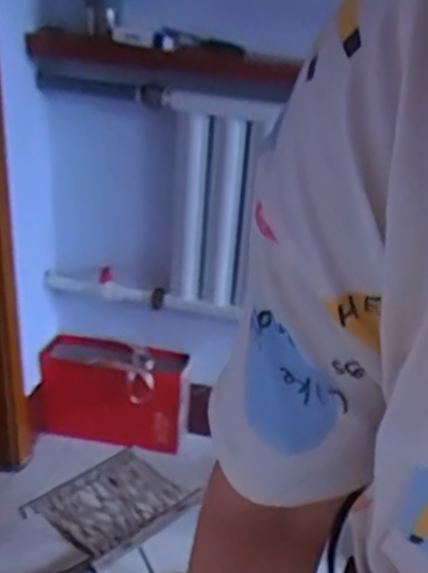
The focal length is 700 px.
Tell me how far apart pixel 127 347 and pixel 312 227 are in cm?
168.9

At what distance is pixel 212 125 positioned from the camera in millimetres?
1621

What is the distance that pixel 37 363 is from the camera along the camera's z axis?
1857 mm

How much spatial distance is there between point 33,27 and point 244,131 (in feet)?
1.579

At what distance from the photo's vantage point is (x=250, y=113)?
62.26 inches

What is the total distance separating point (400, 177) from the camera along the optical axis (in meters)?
0.221

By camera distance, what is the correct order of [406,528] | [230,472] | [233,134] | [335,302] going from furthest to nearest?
[233,134]
[230,472]
[406,528]
[335,302]

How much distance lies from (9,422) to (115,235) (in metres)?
0.578

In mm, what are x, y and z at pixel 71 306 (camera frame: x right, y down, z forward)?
(-374, 54, 1862)

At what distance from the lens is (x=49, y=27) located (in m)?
1.548

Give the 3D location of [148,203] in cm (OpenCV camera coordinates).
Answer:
(-15.4, -19.2, 169.4)

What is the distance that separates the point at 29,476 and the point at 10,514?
0.147 meters

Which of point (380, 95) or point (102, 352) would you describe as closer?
point (380, 95)

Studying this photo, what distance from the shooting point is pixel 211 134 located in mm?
1629

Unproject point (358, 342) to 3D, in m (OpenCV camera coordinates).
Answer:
(0.054, 0.021, 0.264)

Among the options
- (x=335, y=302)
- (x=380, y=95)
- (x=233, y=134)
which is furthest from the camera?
(x=233, y=134)

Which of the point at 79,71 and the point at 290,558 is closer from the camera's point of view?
the point at 290,558

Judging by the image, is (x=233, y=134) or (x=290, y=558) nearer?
(x=290, y=558)

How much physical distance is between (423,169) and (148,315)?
1625 millimetres

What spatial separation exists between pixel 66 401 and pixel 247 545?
157.7 cm

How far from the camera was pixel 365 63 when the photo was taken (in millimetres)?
220

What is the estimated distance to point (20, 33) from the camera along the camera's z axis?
4.949 ft

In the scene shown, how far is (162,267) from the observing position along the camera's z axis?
176.1 cm
